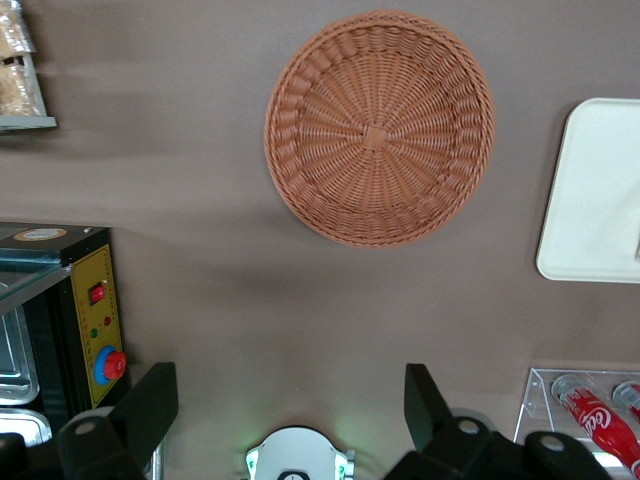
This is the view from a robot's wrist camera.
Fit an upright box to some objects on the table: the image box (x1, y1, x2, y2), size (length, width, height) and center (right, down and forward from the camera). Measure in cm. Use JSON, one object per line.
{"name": "round wicker basket", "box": [265, 10, 494, 247], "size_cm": [28.2, 28.2, 5.6], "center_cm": [7.5, -13.8, 52.3]}

